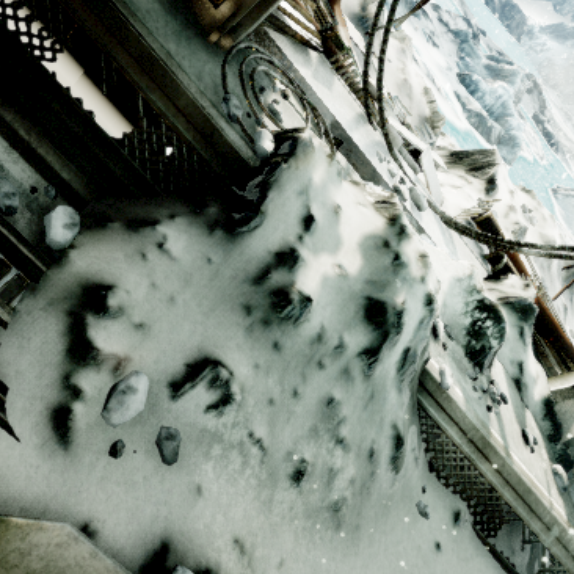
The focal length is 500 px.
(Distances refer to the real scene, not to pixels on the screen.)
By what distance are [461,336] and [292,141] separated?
5.83 ft

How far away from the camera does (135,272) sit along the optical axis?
6.42 ft

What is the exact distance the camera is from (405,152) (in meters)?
4.23

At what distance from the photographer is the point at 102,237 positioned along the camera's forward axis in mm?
2007

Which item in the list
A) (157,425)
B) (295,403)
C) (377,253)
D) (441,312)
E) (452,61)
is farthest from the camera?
(452,61)

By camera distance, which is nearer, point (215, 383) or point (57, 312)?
point (57, 312)

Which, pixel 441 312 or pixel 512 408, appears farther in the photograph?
pixel 512 408

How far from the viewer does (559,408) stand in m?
4.05

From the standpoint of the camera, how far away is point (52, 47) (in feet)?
6.64

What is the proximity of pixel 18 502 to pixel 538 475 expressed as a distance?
10.3 feet

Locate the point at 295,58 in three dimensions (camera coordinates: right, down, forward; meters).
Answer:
(0.05, -1.55, 3.29)

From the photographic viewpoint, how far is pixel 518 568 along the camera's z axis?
351 cm

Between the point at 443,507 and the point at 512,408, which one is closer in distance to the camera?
the point at 443,507

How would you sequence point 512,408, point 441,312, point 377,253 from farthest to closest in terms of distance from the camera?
point 512,408 > point 441,312 > point 377,253

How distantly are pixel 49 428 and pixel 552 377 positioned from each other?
3.80 m

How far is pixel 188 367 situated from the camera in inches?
77.1

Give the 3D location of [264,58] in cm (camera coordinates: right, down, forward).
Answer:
(-14, -137, 290)

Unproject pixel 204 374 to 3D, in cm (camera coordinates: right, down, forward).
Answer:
(-33, 33, 196)

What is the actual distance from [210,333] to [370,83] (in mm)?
3321

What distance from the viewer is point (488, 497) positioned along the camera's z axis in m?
3.45

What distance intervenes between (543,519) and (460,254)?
1.85 m

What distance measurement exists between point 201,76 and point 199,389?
1.49 metres

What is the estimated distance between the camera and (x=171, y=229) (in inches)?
84.1
